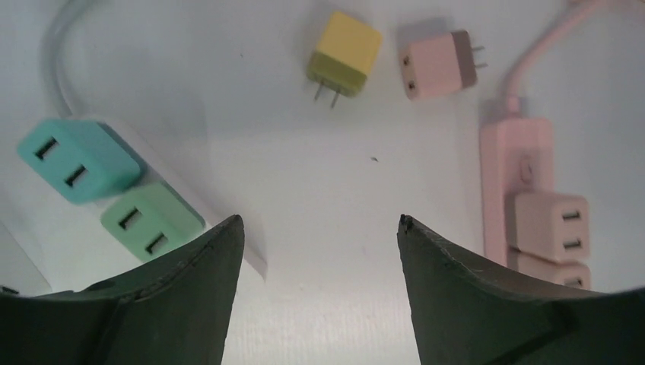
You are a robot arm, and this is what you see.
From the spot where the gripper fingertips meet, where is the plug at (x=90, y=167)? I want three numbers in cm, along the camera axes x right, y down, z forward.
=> (-11.3, -2.6, 0.9)
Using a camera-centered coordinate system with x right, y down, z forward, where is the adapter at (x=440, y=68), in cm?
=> (8.2, -8.2, 23.0)
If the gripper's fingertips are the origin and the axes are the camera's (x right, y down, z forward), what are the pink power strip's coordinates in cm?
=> (14.3, -5.0, 8.9)
